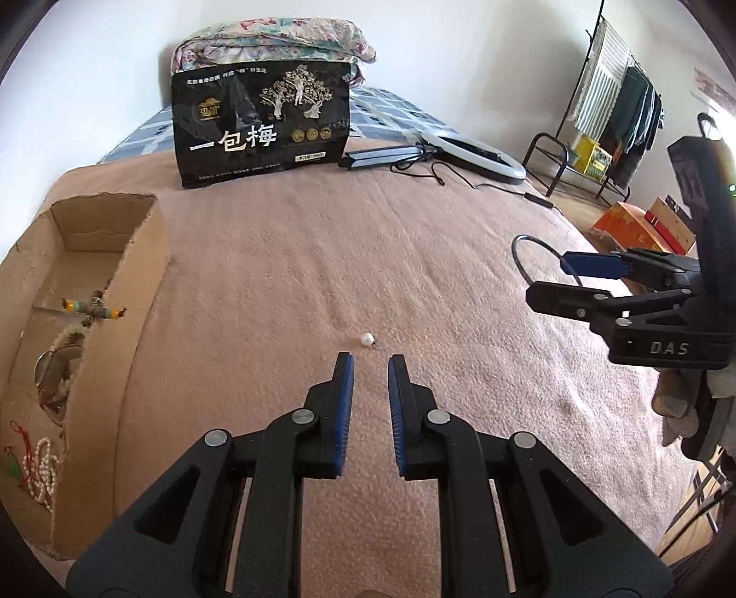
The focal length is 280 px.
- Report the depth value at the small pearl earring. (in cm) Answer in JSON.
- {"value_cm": 19}
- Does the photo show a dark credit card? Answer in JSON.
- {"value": false}
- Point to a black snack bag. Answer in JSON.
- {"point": [262, 124]}
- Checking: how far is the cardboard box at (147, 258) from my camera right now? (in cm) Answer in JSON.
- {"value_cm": 16}
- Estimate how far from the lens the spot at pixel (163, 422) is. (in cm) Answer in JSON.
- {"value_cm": 12}
